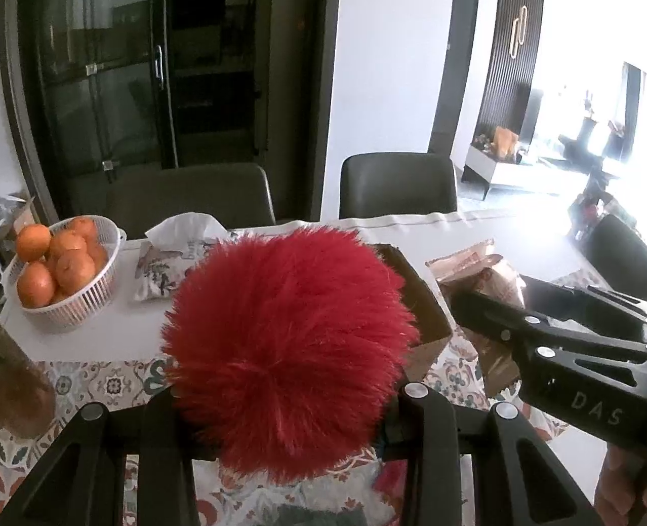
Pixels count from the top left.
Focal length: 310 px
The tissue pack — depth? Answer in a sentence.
I'd say 17.6 in.
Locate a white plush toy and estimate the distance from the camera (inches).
I can't spot any white plush toy.
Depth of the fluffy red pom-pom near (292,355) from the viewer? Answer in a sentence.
I'd estimate 2.7 in.
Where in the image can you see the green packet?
This photo doesn't show any green packet.
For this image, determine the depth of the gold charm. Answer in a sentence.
I don't see any gold charm in this image.
